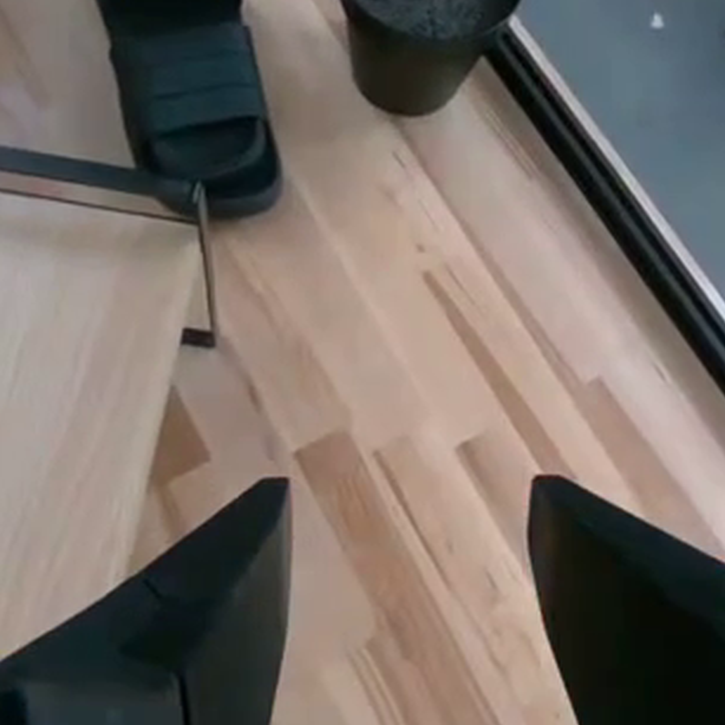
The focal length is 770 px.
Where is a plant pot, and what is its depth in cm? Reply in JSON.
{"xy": [423, 12], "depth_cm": 48.7}
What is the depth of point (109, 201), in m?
0.346
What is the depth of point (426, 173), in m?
0.550
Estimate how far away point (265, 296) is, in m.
0.507
